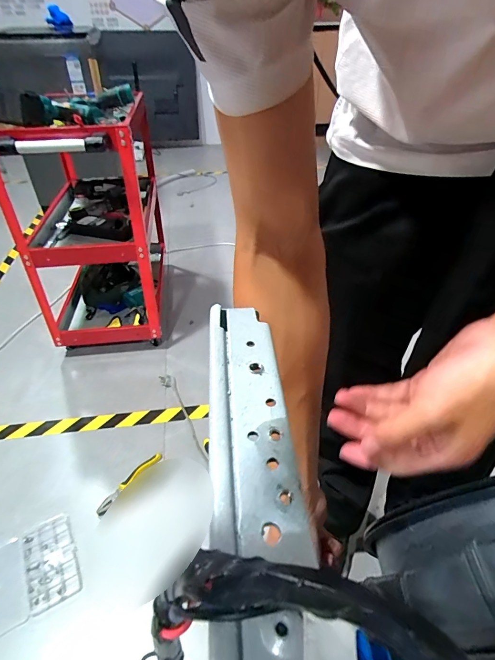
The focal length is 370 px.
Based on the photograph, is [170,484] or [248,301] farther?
[170,484]

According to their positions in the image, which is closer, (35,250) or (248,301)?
(248,301)

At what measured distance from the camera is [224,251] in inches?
71.81

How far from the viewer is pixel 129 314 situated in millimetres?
1263

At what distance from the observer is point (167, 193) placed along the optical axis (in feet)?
8.117

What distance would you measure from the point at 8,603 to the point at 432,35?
1.038m

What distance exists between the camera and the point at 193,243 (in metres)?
2.088

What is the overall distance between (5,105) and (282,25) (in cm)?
88.9

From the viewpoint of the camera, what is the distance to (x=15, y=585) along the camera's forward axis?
74.6 centimetres

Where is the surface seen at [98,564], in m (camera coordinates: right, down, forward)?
(-0.313, 0.493, 0.778)

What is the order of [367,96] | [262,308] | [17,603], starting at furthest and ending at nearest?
[17,603] → [367,96] → [262,308]

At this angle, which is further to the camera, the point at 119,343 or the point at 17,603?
the point at 119,343

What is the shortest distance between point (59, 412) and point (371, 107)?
1.095 m

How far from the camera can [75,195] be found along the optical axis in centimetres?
139.1

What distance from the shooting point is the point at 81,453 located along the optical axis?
990 mm

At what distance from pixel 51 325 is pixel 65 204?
49.3cm

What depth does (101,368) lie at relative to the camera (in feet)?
3.983

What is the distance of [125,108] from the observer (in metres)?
1.090

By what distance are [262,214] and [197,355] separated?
0.984 m

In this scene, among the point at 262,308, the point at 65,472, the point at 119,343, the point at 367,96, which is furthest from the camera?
the point at 119,343

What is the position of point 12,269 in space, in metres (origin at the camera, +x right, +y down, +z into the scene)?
(-1.056, -0.273, 1.630)

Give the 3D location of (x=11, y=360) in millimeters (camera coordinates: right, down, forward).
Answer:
(-816, 104, 1257)

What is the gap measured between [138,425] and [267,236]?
0.914 metres
